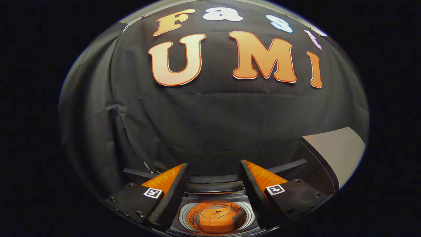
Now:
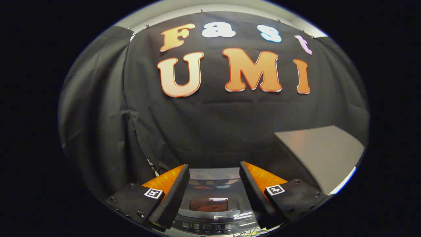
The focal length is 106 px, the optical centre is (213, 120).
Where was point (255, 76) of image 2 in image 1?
[269, 63]
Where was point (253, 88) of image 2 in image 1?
[266, 76]
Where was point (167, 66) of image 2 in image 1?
[160, 51]
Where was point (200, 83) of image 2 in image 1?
[200, 68]
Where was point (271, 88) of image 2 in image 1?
[286, 78]
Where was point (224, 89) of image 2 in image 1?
[231, 76]
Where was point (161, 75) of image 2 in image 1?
[153, 62]
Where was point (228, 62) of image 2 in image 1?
[236, 45]
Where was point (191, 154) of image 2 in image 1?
[190, 153]
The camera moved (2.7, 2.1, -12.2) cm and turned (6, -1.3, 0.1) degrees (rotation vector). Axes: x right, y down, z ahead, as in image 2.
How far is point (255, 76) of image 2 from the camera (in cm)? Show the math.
In image 1: (269, 63)
Lens distortion: too large to triangulate
Depth by eye ≈ 53.6 cm
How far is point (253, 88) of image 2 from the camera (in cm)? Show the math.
In image 1: (266, 76)
Lens distortion: too large to triangulate
Depth by eye ≈ 56.2 cm
